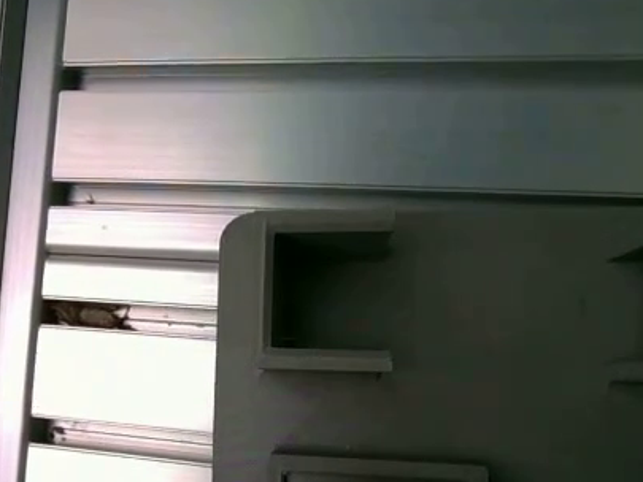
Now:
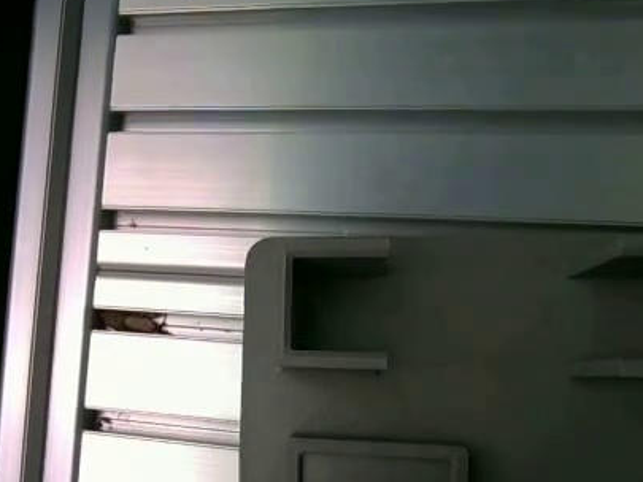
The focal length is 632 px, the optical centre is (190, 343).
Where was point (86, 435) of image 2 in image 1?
[33, 448]
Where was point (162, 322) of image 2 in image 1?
[124, 315]
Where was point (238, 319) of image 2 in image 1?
[212, 311]
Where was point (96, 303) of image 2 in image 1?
[45, 293]
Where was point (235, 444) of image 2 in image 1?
[208, 460]
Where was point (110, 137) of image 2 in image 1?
[62, 95]
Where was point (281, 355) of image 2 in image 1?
[262, 354]
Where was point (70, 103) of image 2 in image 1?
[17, 58]
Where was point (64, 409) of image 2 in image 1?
[7, 417]
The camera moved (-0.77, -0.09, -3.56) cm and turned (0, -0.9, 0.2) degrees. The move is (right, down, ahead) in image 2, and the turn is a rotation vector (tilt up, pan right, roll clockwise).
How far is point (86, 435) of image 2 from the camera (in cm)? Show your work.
Same point in image 1: (33, 448)
Lens distortion: small
Without the rotation = (33, 448) rotated by (0, 0.9, -0.2) degrees = (44, 448)
Disparity in x = 44 − 86 = -42 px
Pixels from centre = 44 − 190 = -146 px
Depth = (focal length × move right − pixels from centre × move ahead) / disparity = (632 × (-0.77) − (-146) × (-3.56)) / (-42) = (-486.64 − 519.76) / (-42) = -1006.4 / (-42) = 24.0 cm
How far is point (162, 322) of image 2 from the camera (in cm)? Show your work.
Same point in image 1: (124, 315)
Lens distortion: small
Without the rotation = (124, 315) rotated by (0, 0.9, -0.2) degrees = (134, 315)
Disparity in x = 134 − 162 = -28 px
Pixels from centre = 134 − 190 = -56 px
Depth = (focal length × move right − pixels from centre × move ahead) / disparity = (632 × (-0.77) − (-56) × (-3.56)) / (-28) = (-486.64 − 199.36) / (-28) = -686 / (-28) = 24.5 cm
